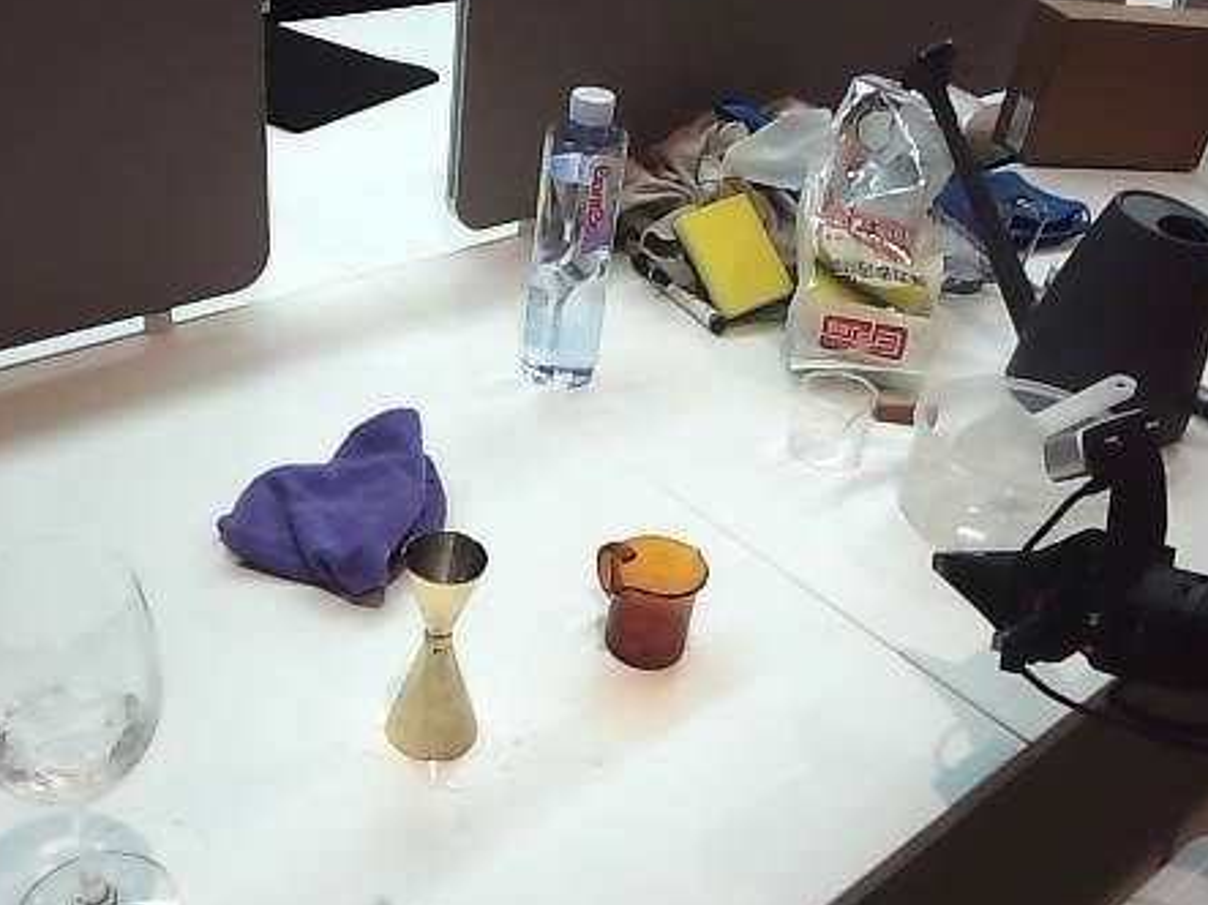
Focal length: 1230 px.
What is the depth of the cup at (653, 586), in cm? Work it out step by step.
True size ~ 8.1 cm
Opposite edges: (653, 535), (653, 669)
Apparent size = 669 - 535 = 134 px
Depth = focal length * true size / apparent size = 1230 * 8.1 / 134 = 74.4 cm
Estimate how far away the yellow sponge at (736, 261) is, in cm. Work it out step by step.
True size ~ 10.4 cm
Opposite edges: (708, 205), (760, 307)
Apparent size = sqrt((760 - 708)**2 + (307 - 205)**2) = 114 px
Depth = focal length * true size / apparent size = 1230 * 10.4 / 114 = 112.2 cm
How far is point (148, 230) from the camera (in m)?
0.968
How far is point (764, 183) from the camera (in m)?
1.161
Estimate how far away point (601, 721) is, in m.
0.716
